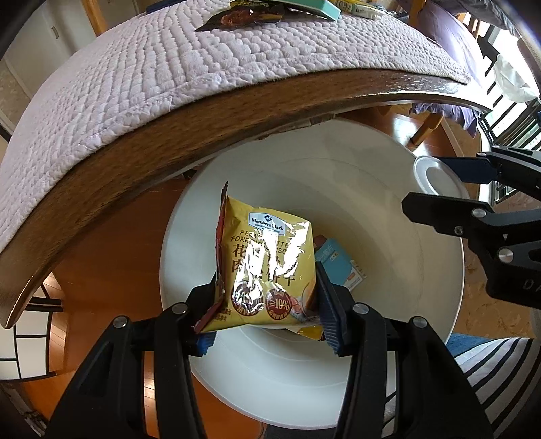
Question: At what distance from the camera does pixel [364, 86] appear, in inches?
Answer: 3.4in

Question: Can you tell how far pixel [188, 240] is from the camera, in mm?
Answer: 148mm

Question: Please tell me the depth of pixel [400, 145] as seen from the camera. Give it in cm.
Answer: 16.3cm

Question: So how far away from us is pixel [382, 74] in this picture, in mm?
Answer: 93mm

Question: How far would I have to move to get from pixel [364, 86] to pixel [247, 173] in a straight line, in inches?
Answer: 4.7in

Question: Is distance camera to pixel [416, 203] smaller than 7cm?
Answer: Nope

